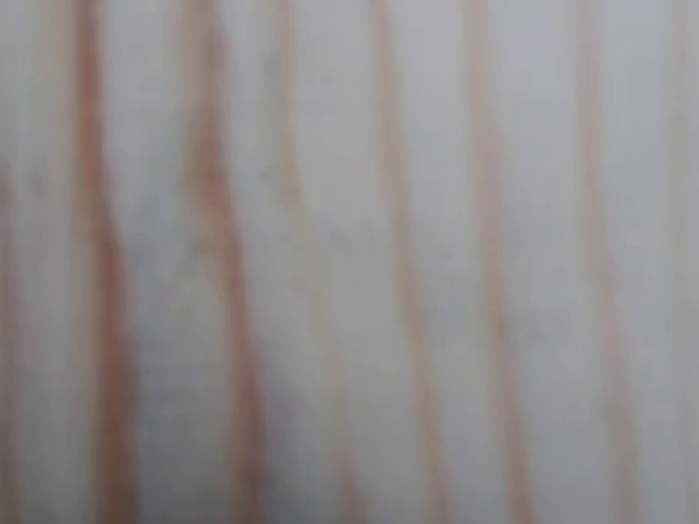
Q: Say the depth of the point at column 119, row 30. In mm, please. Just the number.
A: 52
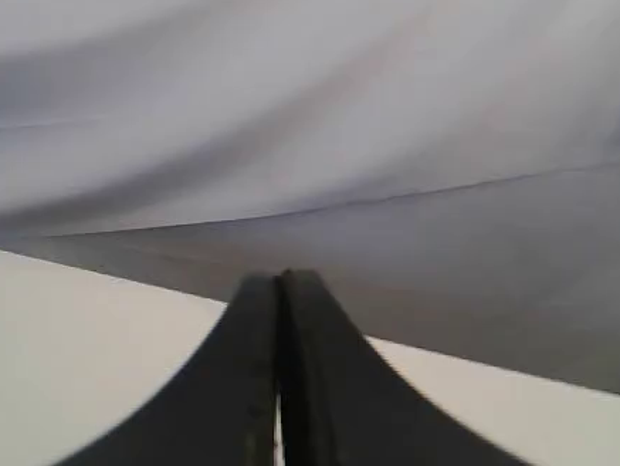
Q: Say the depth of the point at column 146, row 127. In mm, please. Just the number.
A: 1053
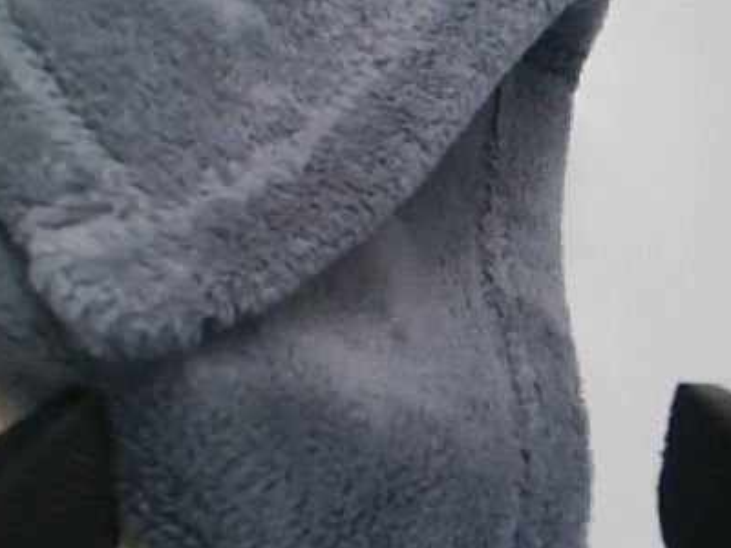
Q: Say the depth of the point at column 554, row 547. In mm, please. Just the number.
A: 155
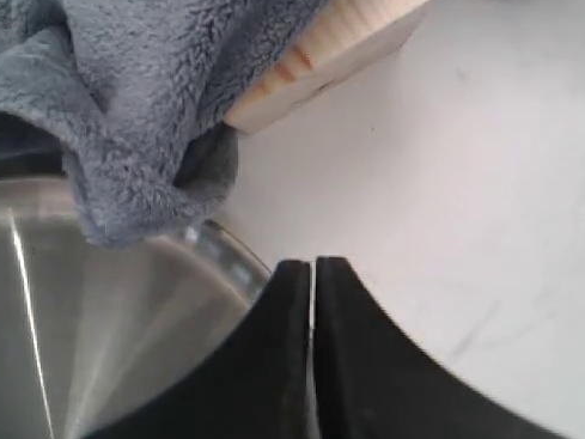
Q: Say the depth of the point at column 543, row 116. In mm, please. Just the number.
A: 249
